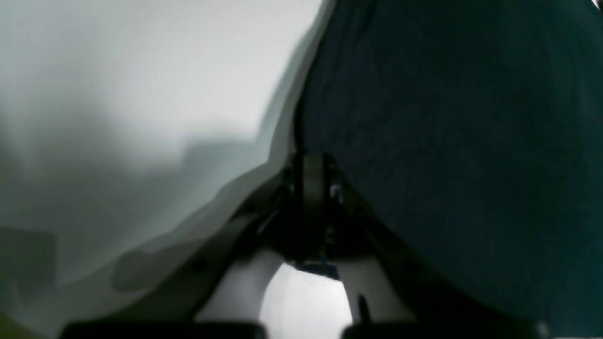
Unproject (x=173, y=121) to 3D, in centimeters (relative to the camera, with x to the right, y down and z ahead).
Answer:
(-5.9, -2.3, 11.4)

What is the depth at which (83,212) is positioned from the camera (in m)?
0.102

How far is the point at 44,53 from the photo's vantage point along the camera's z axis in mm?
101

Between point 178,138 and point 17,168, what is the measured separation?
0.058 m

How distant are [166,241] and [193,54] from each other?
85mm

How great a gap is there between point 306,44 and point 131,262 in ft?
0.433

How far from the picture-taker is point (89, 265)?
3.99 inches

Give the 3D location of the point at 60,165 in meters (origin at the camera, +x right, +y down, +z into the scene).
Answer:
(-0.098, -0.003, 0.100)

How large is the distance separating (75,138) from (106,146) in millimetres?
11

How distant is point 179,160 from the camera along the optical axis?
11.3 cm

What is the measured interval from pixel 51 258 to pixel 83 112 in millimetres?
59

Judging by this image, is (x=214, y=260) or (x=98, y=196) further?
(x=98, y=196)

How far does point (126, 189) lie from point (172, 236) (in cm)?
2.7

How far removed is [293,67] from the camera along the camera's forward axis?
0.438 feet

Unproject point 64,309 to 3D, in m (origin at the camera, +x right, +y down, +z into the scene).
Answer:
(-0.095, 0.054, 0.098)

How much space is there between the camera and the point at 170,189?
0.112 meters

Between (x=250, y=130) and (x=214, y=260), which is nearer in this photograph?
(x=214, y=260)

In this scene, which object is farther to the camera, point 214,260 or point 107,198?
point 107,198

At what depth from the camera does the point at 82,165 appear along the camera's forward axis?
10.3 cm

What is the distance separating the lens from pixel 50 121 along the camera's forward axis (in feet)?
0.329

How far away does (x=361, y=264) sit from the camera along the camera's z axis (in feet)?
0.243
